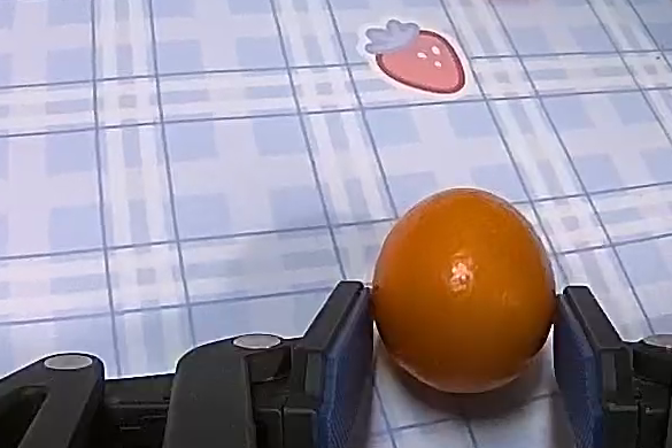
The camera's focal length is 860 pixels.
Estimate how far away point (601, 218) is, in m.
0.212
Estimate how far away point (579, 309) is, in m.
0.136
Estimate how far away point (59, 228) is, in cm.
17.2
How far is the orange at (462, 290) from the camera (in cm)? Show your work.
Actual size ~ 3.7 cm
Opposite edges: (436, 193), (489, 390)
Size in pixels = sqrt((489 - 436)**2 + (390 - 193)**2) = 204 px
Distance = focal length * actual size / size in pixels = 860 * 3.7 / 204 = 15.6 cm
